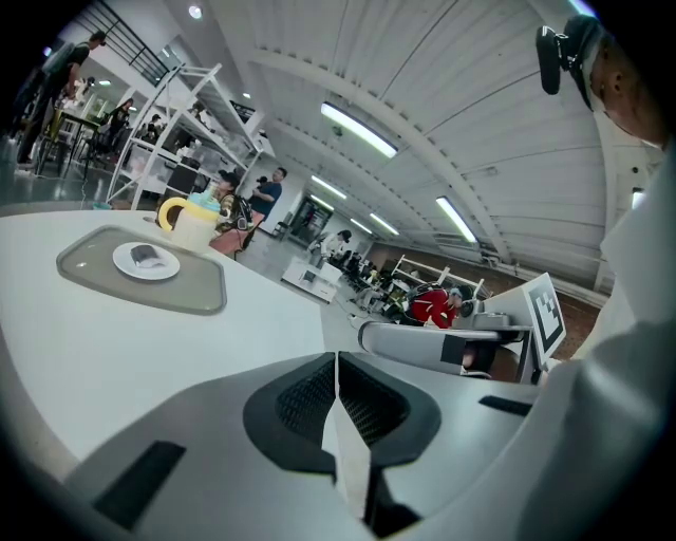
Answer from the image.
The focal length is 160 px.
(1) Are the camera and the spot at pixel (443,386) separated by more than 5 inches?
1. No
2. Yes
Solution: 1
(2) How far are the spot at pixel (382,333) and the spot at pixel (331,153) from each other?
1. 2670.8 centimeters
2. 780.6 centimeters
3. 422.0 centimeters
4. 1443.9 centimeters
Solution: 3
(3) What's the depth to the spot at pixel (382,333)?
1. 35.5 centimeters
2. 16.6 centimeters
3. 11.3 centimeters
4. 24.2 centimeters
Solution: 3
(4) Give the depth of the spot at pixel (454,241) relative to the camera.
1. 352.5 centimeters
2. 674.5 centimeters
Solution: 1
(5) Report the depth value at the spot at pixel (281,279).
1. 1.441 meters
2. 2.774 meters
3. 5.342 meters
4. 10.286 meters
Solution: 2
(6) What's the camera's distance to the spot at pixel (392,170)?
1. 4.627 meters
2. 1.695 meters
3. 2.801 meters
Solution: 3
